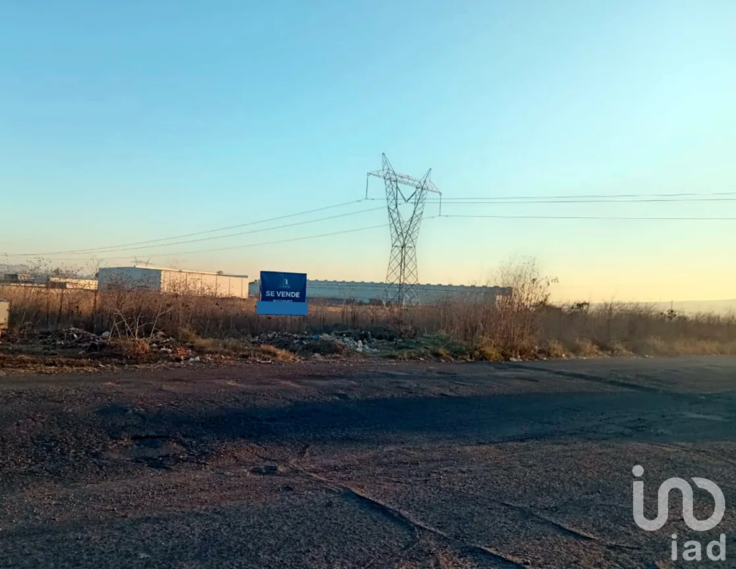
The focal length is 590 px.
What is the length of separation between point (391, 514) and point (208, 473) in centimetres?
243

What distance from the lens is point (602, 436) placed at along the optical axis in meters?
9.85

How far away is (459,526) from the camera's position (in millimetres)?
5453

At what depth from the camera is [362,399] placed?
12.0m

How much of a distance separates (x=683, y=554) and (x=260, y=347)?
633 inches

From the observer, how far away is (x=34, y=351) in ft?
56.5

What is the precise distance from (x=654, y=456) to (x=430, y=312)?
2108 centimetres

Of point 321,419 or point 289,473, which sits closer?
point 289,473

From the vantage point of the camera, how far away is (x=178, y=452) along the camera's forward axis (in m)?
7.86

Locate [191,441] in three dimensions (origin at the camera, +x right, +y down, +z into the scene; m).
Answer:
(-2.48, 2.21, 8.34)

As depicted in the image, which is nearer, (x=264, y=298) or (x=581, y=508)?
(x=581, y=508)

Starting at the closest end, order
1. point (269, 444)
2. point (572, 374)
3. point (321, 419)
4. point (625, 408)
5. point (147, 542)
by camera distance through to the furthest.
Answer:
point (147, 542) → point (269, 444) → point (321, 419) → point (625, 408) → point (572, 374)

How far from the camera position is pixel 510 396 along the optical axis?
44.1ft

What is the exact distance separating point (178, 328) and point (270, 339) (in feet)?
11.3

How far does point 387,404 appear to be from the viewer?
11.7 meters

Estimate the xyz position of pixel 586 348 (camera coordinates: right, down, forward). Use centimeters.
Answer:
(1067, 313, 2891)

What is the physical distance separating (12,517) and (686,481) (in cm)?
739

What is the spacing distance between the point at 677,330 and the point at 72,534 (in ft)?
144

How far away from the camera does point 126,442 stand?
318 inches

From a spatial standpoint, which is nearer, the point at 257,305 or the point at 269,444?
the point at 269,444

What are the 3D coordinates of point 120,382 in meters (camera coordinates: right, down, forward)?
(-5.09, 2.03, 12.20)

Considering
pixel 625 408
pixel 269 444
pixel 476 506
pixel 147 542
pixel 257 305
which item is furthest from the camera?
pixel 257 305

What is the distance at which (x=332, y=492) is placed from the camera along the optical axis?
6336mm
